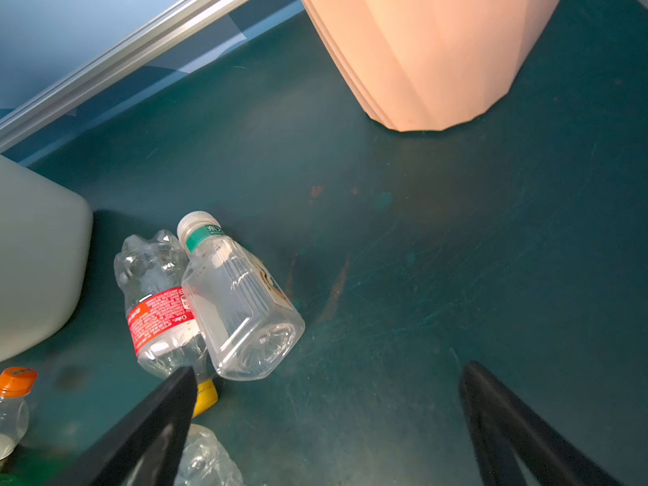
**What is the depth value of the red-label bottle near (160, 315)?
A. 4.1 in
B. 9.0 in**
B

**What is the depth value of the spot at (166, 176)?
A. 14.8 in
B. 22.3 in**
A

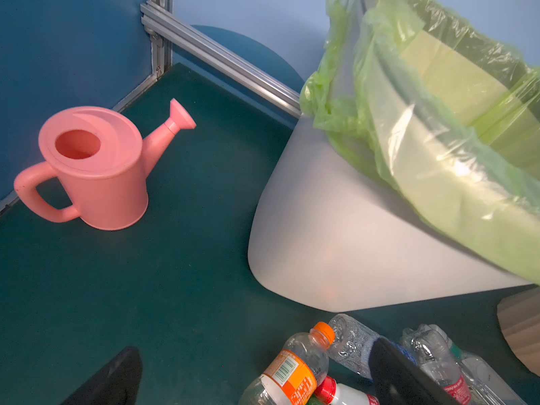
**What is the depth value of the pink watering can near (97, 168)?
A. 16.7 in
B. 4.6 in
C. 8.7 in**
C

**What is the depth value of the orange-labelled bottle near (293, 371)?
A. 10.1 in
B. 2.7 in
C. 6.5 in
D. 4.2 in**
A

